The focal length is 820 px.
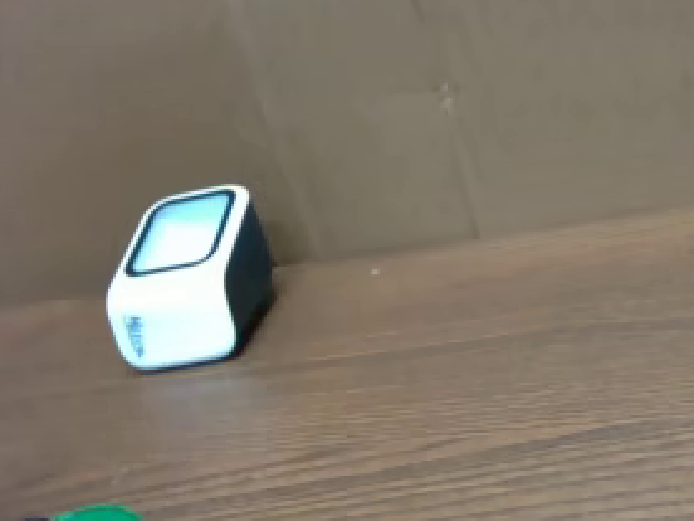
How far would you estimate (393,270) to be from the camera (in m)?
0.643

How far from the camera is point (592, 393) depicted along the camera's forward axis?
1.370 feet

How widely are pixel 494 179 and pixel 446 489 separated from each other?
0.300m

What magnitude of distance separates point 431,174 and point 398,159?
2.8 centimetres

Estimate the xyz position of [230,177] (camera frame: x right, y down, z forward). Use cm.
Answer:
(-9.2, -6.9, 70.7)

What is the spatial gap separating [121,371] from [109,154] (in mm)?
205

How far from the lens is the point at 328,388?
511 mm

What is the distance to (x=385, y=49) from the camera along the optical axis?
608 millimetres

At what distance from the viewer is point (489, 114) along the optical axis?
0.604 metres

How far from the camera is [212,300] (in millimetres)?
574

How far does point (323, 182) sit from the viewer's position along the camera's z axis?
0.679m

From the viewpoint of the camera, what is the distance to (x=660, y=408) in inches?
15.20

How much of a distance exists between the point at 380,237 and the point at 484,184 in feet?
0.335

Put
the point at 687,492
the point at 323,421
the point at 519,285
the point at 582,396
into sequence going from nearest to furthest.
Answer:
1. the point at 687,492
2. the point at 582,396
3. the point at 323,421
4. the point at 519,285

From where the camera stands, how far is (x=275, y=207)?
706 millimetres

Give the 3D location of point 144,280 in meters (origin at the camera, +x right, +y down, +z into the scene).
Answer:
(-0.135, 0.014, 0.596)

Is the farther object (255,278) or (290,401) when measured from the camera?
(255,278)

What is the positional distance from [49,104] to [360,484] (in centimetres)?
47.2

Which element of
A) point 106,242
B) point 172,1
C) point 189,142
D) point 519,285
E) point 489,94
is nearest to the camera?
point 519,285

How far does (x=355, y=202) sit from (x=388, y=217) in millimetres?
29

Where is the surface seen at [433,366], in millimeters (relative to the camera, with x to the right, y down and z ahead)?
(54, 64, 494)

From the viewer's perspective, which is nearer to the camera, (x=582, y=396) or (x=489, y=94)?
(x=582, y=396)

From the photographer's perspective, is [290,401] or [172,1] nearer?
[290,401]
